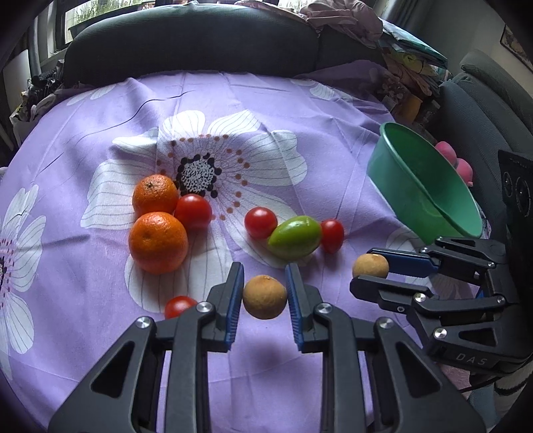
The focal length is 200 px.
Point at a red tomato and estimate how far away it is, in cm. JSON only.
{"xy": [260, 220], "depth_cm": 16.5}
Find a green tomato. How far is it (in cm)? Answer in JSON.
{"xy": [296, 236], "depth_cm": 15.5}
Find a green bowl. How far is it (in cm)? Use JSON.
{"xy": [420, 185], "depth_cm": 14.7}
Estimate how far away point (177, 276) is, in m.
0.142
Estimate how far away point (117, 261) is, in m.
0.118
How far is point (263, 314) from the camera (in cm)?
9.7
